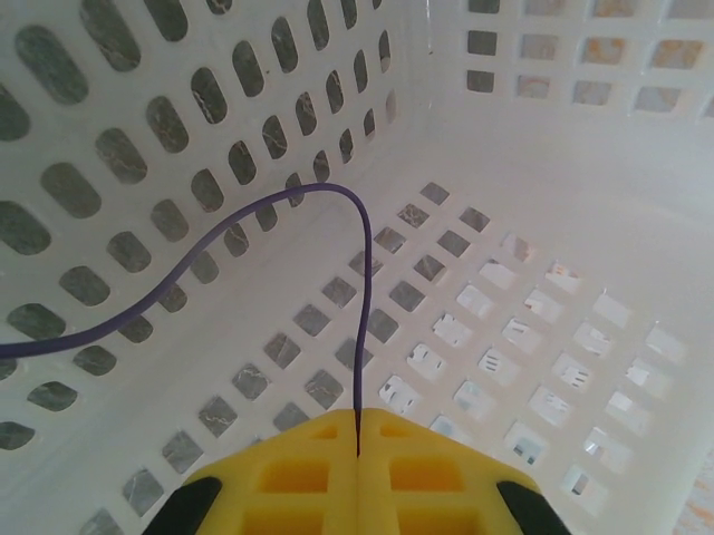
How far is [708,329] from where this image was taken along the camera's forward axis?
10.1 cm

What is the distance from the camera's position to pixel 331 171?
0.11 meters

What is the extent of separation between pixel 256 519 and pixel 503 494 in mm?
34

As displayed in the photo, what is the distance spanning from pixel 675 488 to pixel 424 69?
11.3cm

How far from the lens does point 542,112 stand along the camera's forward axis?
0.11 meters

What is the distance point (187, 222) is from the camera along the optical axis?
8.7cm

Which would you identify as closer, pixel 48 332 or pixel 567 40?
pixel 48 332

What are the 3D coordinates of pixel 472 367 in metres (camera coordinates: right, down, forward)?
(0.029, 0.024, 0.106)

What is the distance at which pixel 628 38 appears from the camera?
91 millimetres

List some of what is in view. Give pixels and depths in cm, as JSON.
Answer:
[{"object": "basket wall", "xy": [123, 167], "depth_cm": 7.3}]

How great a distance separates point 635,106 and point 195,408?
0.12 metres

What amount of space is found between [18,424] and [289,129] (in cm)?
7.8

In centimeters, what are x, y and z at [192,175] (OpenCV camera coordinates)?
(-3.0, -1.8, 8.3)

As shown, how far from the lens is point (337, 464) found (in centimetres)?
6.9

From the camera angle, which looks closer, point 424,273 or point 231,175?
point 231,175

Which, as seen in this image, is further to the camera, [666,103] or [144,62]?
[666,103]

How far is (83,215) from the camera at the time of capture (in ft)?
0.24

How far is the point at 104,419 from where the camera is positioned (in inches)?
3.73
